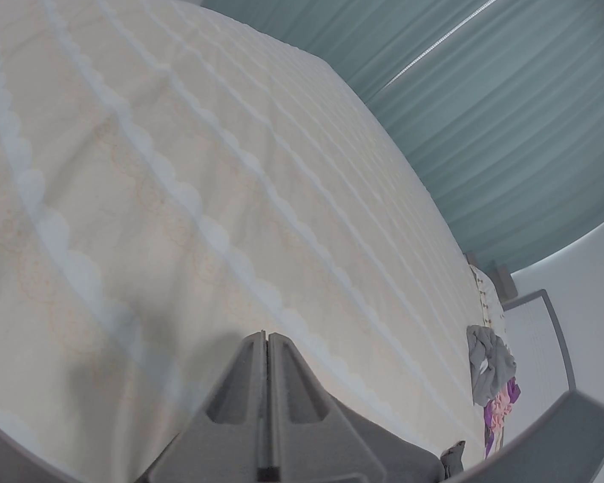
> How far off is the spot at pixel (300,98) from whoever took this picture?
Approximately 0.369 m
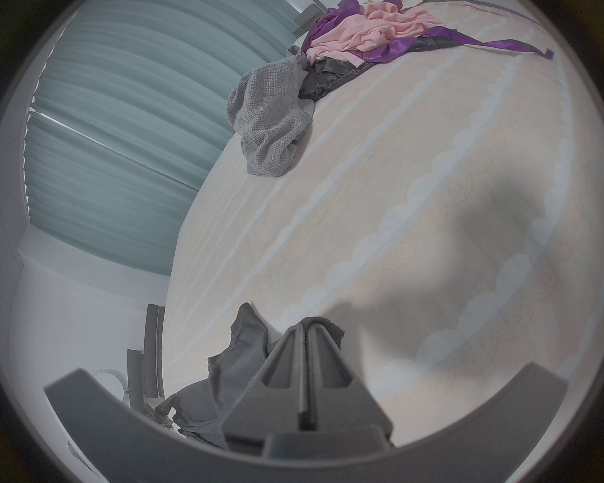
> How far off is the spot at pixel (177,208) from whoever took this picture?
Approximately 1.465 m
